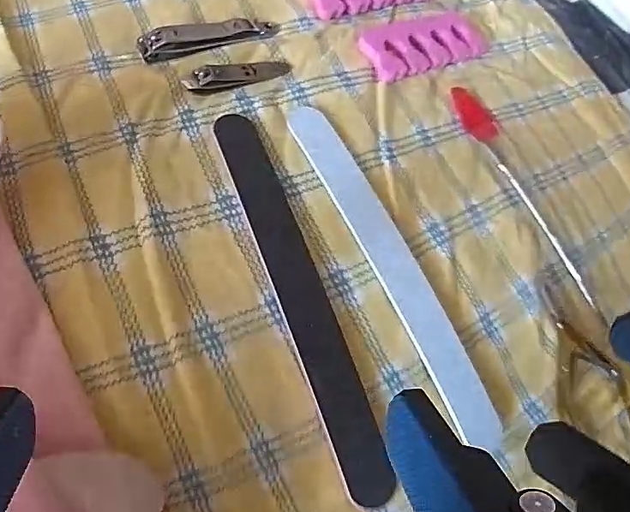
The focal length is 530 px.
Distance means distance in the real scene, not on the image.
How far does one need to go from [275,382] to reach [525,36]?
314 mm

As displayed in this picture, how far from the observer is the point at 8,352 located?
15.6 cm

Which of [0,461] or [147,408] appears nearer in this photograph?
[0,461]

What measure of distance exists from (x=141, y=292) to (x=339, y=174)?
0.103 meters

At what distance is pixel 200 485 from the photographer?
6.53 inches

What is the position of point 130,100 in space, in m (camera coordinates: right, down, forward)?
(-0.081, -0.071, 0.222)

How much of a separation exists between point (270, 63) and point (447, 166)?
104 millimetres

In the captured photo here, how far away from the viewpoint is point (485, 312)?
23.5cm

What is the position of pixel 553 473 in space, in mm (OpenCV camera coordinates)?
(66, 56, 123)

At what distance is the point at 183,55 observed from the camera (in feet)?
0.791

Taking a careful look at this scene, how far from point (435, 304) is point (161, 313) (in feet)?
0.374

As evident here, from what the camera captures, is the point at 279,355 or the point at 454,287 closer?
the point at 279,355

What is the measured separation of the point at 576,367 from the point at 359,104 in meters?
0.172

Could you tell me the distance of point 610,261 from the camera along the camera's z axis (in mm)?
282

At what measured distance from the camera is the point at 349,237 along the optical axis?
0.227 m

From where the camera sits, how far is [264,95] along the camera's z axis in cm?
24.7

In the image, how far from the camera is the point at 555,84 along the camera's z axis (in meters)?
0.339

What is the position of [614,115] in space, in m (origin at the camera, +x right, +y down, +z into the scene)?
(0.236, -0.105, 0.353)

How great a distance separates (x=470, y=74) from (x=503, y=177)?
7.6cm

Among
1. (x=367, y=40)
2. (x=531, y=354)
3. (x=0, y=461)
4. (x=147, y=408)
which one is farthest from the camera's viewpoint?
(x=367, y=40)

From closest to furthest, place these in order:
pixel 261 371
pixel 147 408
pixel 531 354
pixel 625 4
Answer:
pixel 147 408 → pixel 261 371 → pixel 531 354 → pixel 625 4

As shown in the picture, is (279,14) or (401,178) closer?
(401,178)

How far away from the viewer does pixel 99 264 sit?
0.185 m
